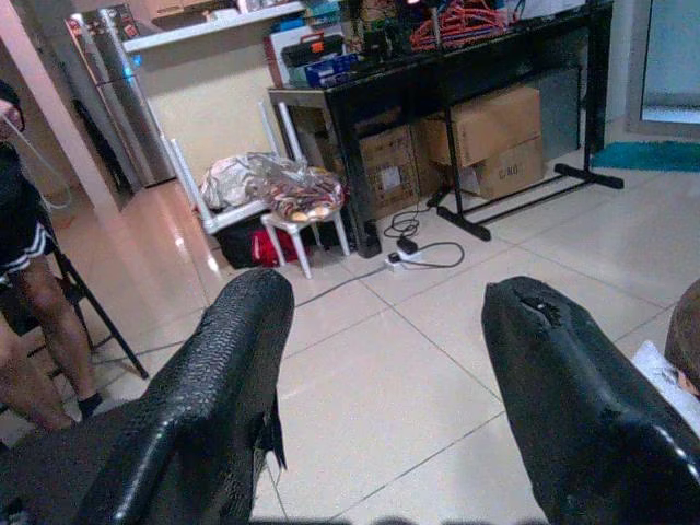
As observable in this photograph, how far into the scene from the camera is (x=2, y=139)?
1.093 meters

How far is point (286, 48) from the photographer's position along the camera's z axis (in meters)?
1.900

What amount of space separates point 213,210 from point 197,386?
2.041 metres

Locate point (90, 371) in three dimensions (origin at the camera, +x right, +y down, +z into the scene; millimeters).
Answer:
(-791, 324, 1317)

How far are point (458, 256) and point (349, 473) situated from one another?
938 mm

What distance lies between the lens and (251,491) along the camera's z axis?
7.5cm

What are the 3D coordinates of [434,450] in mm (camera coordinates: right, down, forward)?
(177, 433, 1031)

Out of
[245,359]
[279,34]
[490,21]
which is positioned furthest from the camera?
[279,34]

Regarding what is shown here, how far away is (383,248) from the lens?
1.901m

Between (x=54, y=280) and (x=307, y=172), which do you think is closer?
(x=54, y=280)

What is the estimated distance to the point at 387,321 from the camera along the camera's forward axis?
1.469 m

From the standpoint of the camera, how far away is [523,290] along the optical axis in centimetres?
8.8

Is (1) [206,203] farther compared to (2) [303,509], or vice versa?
(1) [206,203]

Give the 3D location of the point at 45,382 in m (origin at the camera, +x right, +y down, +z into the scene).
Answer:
(-0.823, 0.318, 1.173)

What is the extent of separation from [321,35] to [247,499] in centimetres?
213.8

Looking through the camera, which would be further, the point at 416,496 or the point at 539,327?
the point at 416,496

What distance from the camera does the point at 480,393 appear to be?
3.730ft

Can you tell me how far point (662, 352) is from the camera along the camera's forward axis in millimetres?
1123

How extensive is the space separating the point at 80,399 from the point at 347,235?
43.75 inches

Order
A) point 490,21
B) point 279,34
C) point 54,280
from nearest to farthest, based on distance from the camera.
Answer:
point 54,280
point 490,21
point 279,34

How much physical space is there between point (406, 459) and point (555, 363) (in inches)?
41.45

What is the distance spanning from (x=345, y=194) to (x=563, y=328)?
1732mm

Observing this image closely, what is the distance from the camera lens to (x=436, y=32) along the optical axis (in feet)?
5.076
